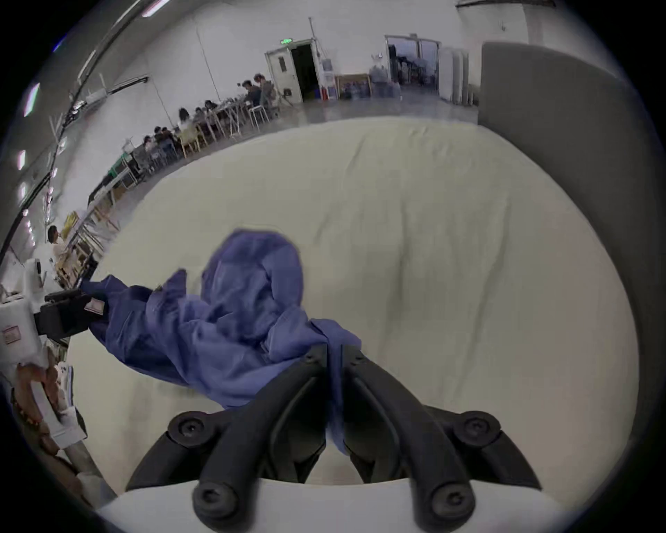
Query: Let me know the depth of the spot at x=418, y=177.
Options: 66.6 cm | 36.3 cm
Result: 36.3 cm
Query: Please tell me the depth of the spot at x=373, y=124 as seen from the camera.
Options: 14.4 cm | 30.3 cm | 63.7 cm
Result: 63.7 cm
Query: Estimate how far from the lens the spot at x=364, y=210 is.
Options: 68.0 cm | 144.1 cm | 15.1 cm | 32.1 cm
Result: 32.1 cm
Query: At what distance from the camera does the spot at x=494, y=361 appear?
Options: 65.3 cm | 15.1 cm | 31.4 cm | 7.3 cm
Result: 15.1 cm
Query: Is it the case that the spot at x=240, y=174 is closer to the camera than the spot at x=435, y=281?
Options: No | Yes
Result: No
